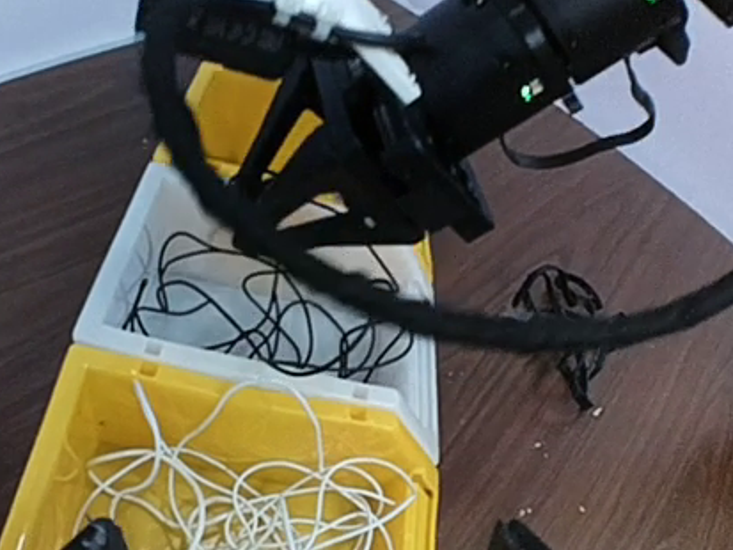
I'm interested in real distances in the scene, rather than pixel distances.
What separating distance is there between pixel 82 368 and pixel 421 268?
0.671ft

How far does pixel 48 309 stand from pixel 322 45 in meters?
0.23

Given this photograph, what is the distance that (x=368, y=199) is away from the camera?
21.9 centimetres

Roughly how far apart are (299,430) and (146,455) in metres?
0.07

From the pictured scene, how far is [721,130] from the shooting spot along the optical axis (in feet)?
2.02

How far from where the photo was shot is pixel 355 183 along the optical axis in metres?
0.21

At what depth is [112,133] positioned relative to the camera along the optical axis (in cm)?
42.7

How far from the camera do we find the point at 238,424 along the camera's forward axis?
248 mm

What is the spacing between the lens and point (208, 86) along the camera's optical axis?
37.0 centimetres

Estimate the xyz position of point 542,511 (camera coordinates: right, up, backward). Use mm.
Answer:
(105, -139, -325)

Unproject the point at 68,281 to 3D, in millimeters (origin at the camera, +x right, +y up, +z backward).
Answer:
(-180, -5, -330)

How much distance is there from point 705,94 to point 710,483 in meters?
0.46

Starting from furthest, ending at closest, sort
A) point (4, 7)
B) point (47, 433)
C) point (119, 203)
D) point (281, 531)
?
point (4, 7) → point (119, 203) → point (281, 531) → point (47, 433)

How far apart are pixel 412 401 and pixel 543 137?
41.6cm

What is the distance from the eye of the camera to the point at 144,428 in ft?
0.81

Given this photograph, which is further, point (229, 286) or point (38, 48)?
point (38, 48)

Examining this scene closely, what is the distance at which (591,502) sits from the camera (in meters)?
0.34

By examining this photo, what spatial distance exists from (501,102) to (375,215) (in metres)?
0.06

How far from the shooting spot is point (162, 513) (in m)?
0.26

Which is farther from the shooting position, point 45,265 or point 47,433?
point 45,265

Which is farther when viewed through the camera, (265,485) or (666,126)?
(666,126)

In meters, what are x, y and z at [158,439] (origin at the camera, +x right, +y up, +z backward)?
(-0.090, -0.073, -0.245)

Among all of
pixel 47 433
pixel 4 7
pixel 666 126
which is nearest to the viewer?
pixel 47 433
